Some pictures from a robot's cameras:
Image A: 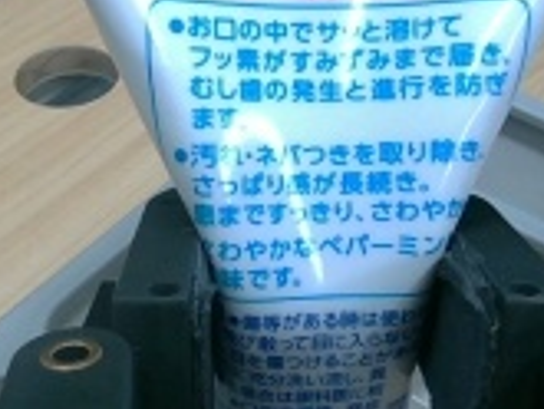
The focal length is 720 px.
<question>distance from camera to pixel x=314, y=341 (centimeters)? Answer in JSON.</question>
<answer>{"value_cm": 9.4}</answer>
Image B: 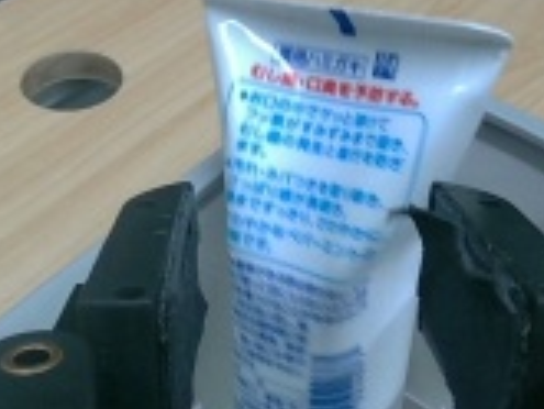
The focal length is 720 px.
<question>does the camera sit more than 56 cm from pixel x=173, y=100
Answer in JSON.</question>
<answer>{"value": false}</answer>
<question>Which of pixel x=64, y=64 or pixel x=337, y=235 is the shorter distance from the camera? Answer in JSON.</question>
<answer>{"value": "pixel x=337, y=235"}</answer>
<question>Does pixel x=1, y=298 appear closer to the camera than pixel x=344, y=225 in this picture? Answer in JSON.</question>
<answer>{"value": false}</answer>
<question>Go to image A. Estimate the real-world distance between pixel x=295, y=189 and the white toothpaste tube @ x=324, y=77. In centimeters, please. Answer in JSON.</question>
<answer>{"value_cm": 1.4}</answer>
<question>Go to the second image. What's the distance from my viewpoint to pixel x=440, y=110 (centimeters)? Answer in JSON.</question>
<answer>{"value_cm": 11.5}</answer>
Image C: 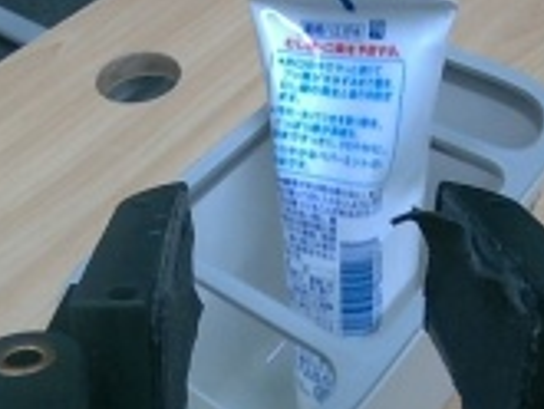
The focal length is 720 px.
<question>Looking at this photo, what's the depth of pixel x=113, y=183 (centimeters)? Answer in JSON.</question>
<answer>{"value_cm": 36.4}</answer>
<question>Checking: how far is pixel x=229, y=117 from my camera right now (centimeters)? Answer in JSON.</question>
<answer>{"value_cm": 39.4}</answer>
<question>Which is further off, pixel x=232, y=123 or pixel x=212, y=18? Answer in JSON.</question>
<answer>{"value": "pixel x=212, y=18"}</answer>
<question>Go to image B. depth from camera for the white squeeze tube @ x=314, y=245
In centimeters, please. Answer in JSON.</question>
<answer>{"value_cm": 12.2}</answer>
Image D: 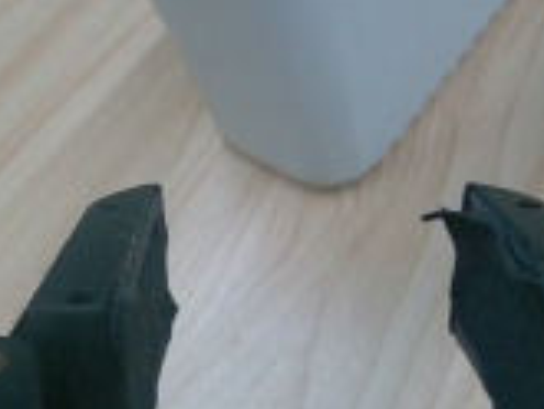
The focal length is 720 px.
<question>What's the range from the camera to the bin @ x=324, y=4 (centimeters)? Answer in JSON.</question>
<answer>{"value_cm": 18.5}</answer>
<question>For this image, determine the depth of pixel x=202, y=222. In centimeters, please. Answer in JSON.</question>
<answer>{"value_cm": 26.1}</answer>
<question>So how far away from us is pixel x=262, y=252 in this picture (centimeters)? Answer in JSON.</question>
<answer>{"value_cm": 24.8}</answer>
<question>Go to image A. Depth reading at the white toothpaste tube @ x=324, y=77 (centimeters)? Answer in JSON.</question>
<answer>{"value_cm": 8.6}</answer>
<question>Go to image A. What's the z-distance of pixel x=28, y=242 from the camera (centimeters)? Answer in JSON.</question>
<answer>{"value_cm": 27.6}</answer>
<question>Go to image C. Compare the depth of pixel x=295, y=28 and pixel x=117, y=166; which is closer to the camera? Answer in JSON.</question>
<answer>{"value": "pixel x=295, y=28"}</answer>
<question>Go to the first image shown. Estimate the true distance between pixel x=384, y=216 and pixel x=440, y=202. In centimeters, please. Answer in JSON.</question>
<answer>{"value_cm": 0.8}</answer>
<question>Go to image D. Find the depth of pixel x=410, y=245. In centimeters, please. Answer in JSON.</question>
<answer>{"value_cm": 23.6}</answer>
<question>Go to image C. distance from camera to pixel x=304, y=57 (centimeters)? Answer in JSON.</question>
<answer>{"value_cm": 17.6}</answer>
